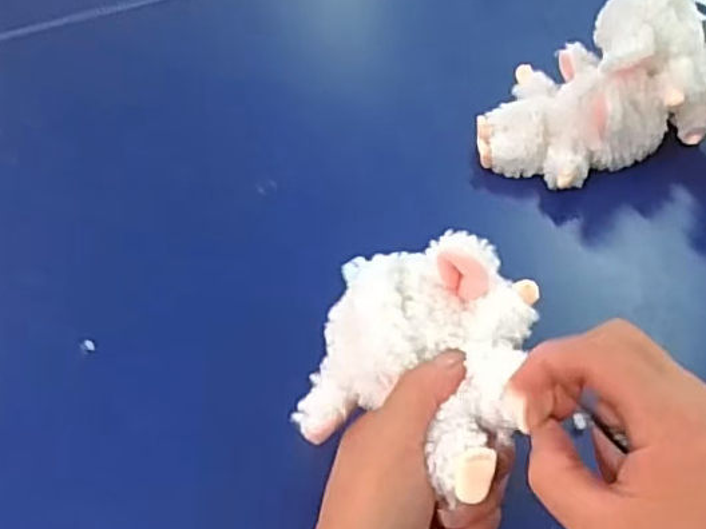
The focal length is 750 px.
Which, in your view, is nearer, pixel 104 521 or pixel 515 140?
pixel 104 521

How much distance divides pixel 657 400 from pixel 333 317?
16.3 centimetres

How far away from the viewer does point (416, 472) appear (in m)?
0.304

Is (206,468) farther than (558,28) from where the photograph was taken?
No

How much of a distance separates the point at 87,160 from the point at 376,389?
1.149ft

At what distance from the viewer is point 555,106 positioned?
0.518m

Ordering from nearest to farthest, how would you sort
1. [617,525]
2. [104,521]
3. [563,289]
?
[617,525] → [104,521] → [563,289]

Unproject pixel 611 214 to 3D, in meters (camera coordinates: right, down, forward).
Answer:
(0.177, -0.034, 0.498)

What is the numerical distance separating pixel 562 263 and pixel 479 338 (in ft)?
0.538

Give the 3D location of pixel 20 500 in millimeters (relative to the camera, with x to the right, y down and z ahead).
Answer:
(-176, 126, 418)

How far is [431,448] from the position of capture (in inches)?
12.13

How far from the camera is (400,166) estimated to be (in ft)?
1.821

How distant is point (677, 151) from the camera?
20.47 inches

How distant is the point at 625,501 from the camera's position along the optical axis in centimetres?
26.3

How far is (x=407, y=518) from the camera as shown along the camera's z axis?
0.300m

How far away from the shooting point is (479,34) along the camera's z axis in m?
0.681

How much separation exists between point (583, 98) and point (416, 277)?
0.722 ft

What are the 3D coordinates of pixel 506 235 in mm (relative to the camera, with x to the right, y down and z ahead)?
(102, -19, 490)

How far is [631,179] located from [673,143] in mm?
43

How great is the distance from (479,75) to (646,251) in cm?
23.3

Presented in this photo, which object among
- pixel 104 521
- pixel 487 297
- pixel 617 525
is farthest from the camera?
pixel 104 521

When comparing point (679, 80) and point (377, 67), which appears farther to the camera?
point (377, 67)

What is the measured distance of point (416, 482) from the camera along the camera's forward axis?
11.95 inches
